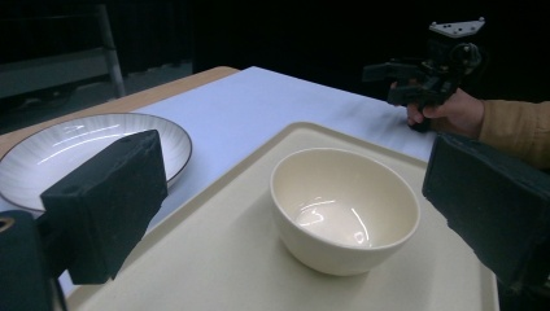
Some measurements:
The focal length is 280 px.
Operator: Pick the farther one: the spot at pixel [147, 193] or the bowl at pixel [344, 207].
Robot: bowl at pixel [344, 207]
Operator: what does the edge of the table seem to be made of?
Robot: light wood
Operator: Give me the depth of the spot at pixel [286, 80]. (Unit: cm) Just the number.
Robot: 62.3
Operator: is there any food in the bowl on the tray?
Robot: no, the bowl on the tray is empty.
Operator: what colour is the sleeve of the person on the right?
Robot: the sleeve is a tan or mustard brown.
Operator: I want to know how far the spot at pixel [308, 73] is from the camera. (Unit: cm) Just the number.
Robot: 103.9
